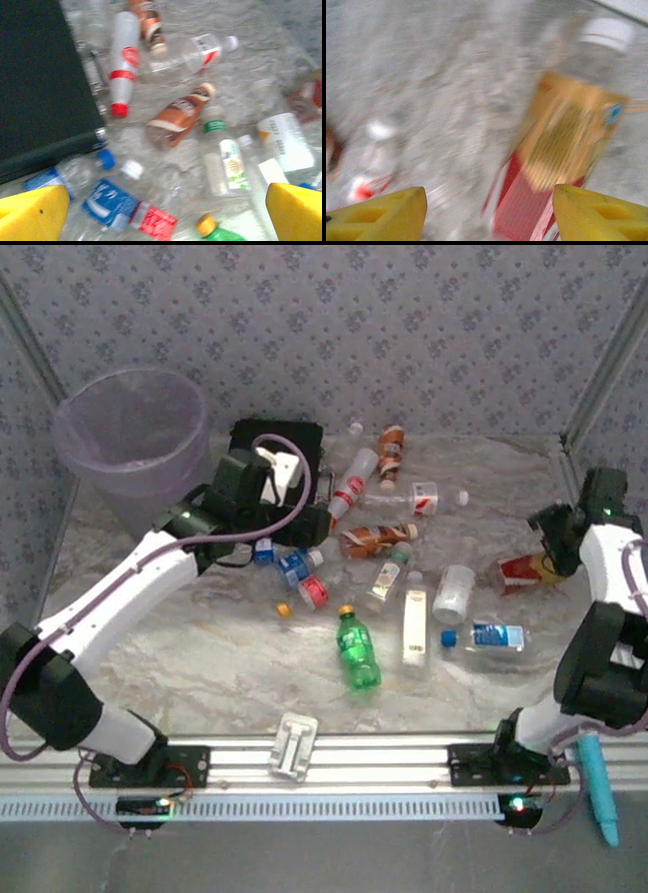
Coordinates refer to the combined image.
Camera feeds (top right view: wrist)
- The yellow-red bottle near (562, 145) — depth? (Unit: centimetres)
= 13.6
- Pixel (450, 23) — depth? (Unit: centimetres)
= 23.1
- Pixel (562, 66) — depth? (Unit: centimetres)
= 18.4
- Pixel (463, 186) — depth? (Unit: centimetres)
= 25.6
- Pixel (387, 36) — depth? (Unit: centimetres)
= 27.9
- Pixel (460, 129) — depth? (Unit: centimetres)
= 24.5
